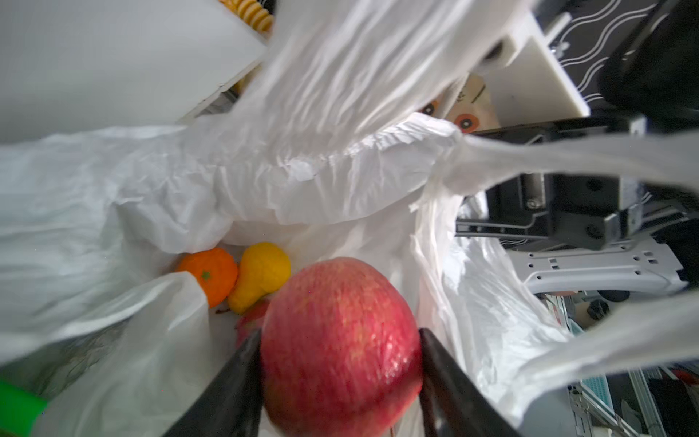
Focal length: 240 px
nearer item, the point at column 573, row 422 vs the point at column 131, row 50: The point at column 131, row 50
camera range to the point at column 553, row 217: 15 cm
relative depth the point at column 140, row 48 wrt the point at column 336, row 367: 15 cm
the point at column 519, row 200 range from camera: 15 cm
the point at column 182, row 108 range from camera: 21 cm
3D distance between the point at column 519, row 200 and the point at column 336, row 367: 15 cm
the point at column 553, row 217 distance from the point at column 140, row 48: 34 cm
